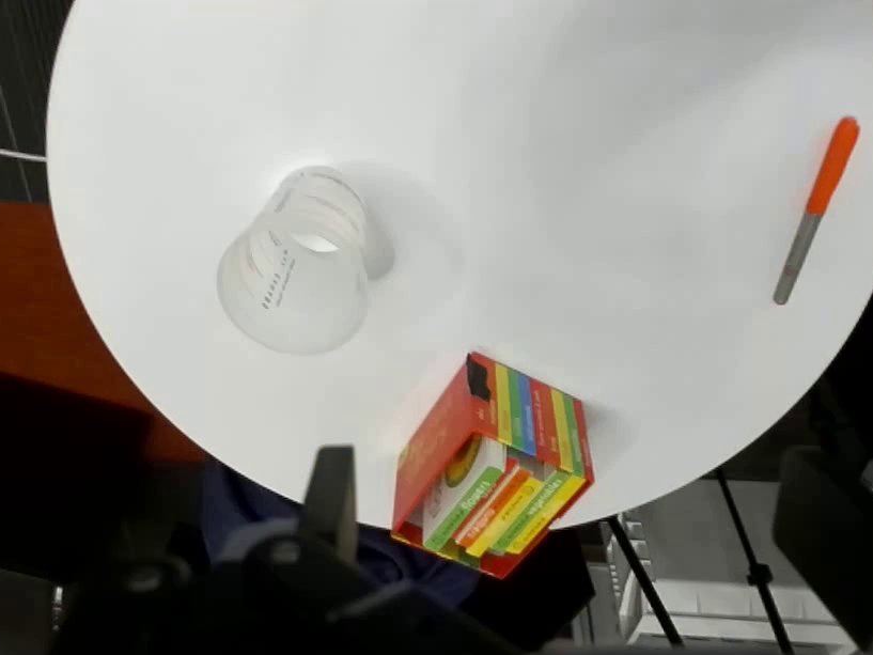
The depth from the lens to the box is five hundred fifty-four millimetres.
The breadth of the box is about one hundred forty-three millimetres.
